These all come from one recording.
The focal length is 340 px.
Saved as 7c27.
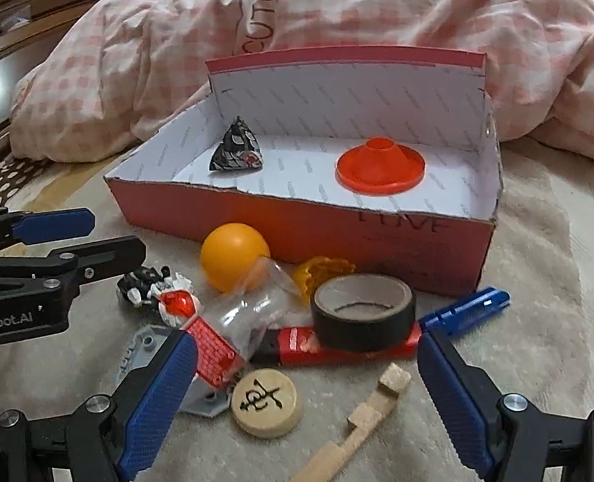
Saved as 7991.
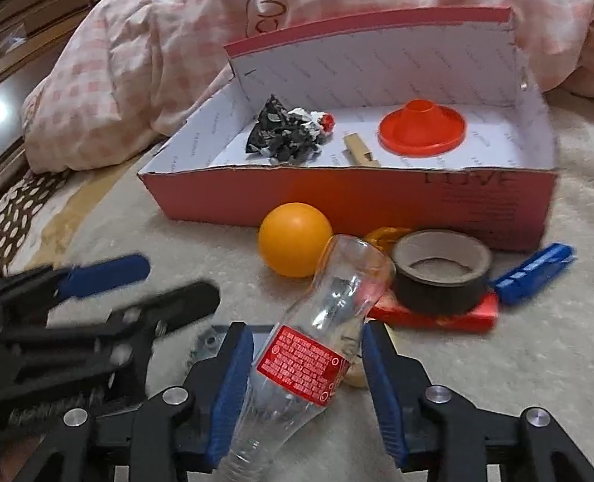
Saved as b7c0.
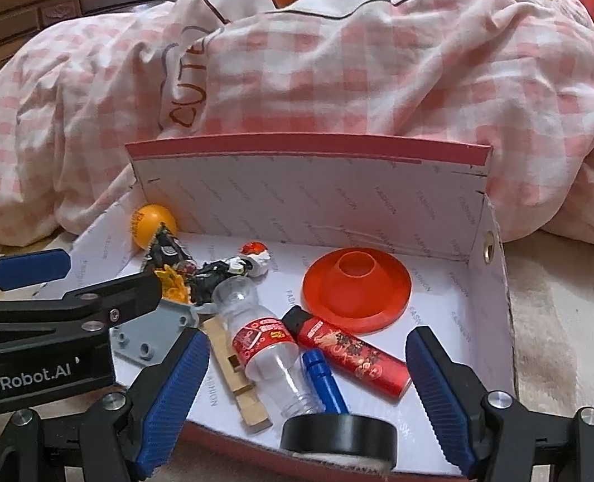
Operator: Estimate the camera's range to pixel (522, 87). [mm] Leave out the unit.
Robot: 170
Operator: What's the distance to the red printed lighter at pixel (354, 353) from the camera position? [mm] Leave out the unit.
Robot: 170
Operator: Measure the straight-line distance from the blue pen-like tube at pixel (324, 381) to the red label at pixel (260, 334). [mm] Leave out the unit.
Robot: 39
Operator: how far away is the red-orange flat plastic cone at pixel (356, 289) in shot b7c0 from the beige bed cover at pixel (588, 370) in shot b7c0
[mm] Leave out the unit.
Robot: 159
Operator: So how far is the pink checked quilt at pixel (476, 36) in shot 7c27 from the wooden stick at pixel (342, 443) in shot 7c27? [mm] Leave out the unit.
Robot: 313
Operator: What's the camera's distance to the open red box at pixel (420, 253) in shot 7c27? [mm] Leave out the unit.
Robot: 160
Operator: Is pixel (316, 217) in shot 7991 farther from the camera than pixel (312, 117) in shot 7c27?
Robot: No.
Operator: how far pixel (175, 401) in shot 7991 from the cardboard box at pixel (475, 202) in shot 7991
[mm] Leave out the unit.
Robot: 144
